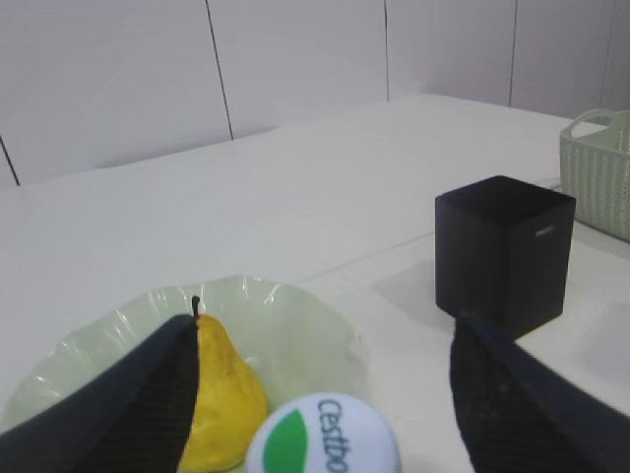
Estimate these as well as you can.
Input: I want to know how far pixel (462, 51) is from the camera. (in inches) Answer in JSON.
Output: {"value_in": 46.3}
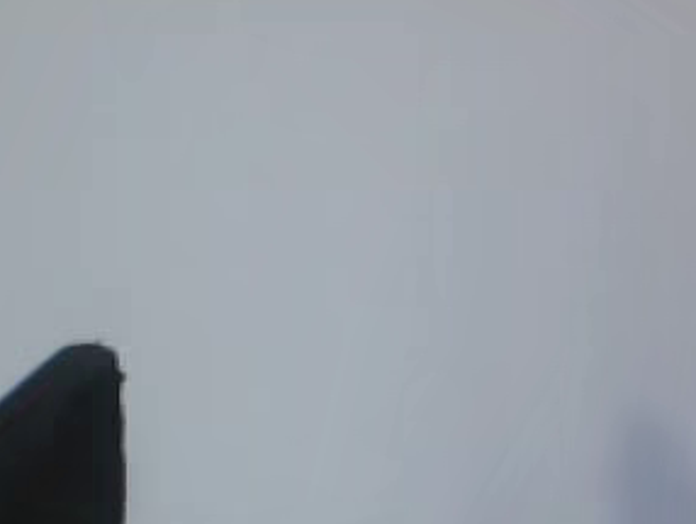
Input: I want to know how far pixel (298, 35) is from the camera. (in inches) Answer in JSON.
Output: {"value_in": 16.1}
